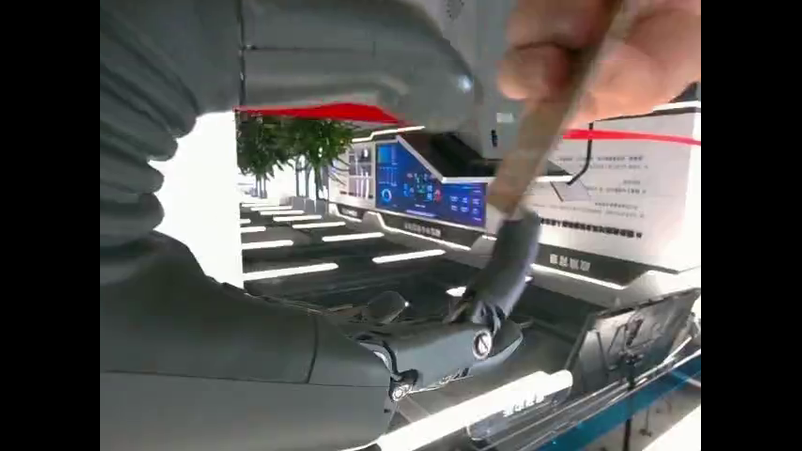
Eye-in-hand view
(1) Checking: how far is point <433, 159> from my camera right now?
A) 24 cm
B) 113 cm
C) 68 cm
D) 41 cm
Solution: B) 113 cm
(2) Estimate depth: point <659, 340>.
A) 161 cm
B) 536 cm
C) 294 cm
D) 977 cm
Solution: C) 294 cm
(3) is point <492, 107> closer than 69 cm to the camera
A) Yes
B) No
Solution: B) No
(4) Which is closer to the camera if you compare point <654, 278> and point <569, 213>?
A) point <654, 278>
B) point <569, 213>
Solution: A) point <654, 278>
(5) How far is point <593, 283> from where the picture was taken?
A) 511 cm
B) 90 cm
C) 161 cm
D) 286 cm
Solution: A) 511 cm
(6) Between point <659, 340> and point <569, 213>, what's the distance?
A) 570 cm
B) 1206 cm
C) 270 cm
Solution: C) 270 cm
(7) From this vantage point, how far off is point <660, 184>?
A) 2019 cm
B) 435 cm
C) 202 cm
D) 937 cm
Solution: B) 435 cm
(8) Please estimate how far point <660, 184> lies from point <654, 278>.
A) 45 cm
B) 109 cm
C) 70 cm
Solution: B) 109 cm
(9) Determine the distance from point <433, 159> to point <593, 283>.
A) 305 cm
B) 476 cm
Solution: B) 476 cm
